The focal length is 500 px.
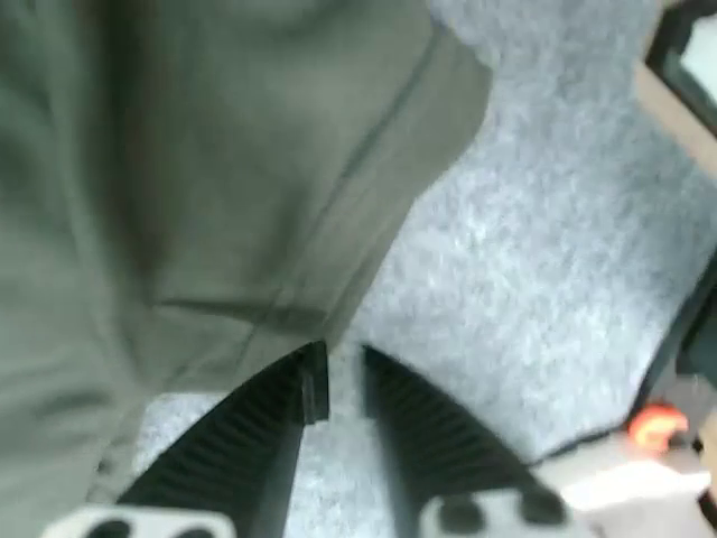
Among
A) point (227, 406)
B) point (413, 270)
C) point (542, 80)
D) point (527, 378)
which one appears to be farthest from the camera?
point (527, 378)

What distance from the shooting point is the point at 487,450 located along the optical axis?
9.0cm

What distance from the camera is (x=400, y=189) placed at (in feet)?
0.465

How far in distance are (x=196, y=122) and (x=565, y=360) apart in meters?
0.150

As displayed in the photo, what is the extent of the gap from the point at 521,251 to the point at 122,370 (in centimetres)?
12.6

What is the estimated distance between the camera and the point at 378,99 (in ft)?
0.419

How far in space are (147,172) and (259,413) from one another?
69 mm

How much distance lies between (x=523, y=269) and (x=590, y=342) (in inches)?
1.83

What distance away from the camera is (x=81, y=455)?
0.539ft

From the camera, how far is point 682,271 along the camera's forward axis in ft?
0.567

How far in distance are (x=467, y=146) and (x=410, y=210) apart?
0.92 inches

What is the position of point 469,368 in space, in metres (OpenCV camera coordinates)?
(0.041, 0.036, 0.184)

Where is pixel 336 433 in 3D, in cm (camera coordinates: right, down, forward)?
(-0.8, 6.3, 19.5)

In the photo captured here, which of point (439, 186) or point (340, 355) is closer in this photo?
point (439, 186)

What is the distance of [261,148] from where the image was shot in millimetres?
130

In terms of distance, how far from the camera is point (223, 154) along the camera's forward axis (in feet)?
0.427

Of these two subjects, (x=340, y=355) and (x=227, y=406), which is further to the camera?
(x=340, y=355)

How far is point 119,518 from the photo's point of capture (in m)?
0.072

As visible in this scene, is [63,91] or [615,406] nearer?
[63,91]

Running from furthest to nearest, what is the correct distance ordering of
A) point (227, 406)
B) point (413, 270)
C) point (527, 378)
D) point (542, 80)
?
point (527, 378)
point (413, 270)
point (542, 80)
point (227, 406)

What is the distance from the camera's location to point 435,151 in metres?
0.137

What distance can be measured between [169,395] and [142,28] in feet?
0.346

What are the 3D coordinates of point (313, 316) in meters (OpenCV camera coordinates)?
(-0.013, 0.014, 0.150)
